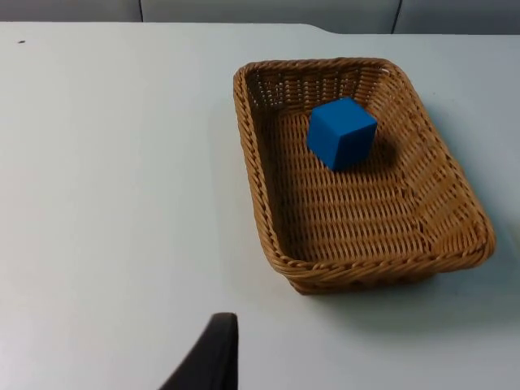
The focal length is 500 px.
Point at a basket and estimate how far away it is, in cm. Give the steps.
Pixel: (253, 162)
Opposite edges: (250, 187), (448, 150)
Size in the image = √((448 - 250)² + (187 - 150)²) = 201 px
Real size ≈ 19.9 cm
Depth = focal length · real size / size in the image = 500 · 19.9 / 201 = 49.5 cm
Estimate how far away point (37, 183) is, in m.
0.53
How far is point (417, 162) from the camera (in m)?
0.52
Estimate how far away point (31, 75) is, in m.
0.64
